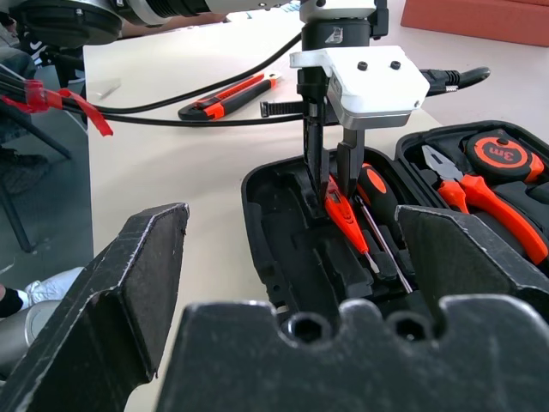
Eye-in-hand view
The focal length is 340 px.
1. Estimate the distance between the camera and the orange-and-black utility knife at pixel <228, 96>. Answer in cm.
Roughly 41.9 cm from the viewpoint.
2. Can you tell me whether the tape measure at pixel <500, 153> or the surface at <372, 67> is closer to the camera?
The nearer one is the surface at <372, 67>.
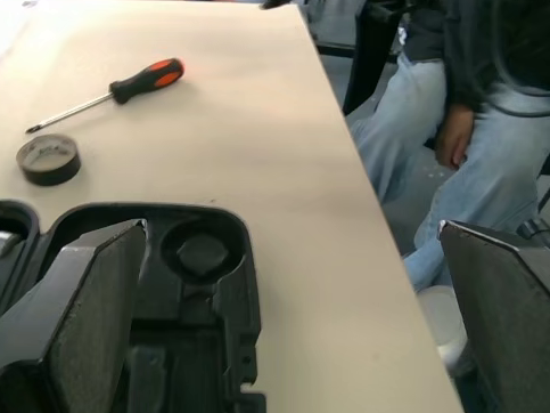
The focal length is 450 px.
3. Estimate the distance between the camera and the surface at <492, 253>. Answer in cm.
Roughly 8.4 cm from the viewpoint.
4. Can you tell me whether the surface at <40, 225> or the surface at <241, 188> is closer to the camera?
The nearer one is the surface at <40, 225>.
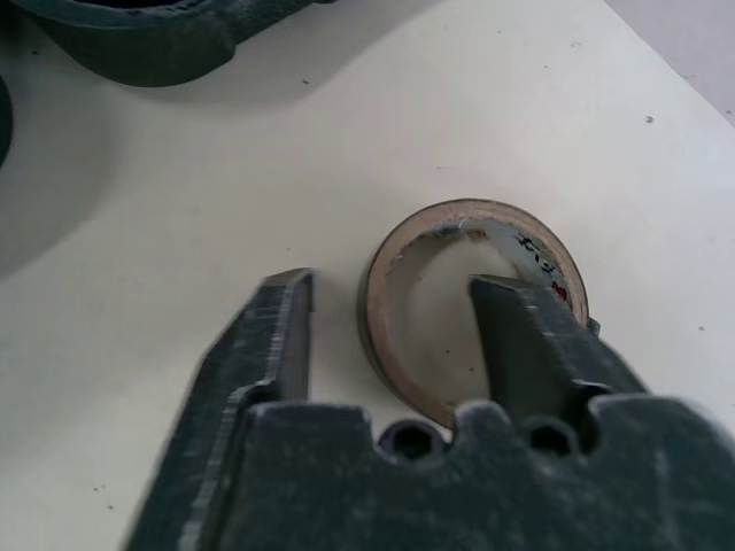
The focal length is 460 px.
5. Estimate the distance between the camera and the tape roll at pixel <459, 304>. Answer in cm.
Roughly 11.5 cm from the viewpoint.
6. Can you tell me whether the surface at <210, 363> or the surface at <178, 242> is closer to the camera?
The nearer one is the surface at <210, 363>.
